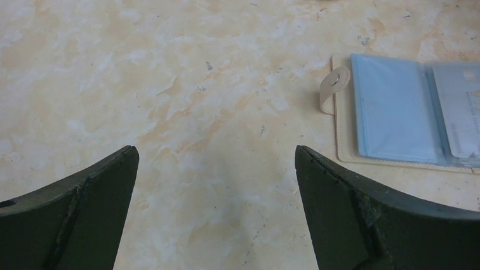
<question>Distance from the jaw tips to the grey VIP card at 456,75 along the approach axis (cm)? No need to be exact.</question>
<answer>10 centimetres.</answer>
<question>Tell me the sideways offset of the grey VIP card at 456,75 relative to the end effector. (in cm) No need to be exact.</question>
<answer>Right 21 centimetres.</answer>
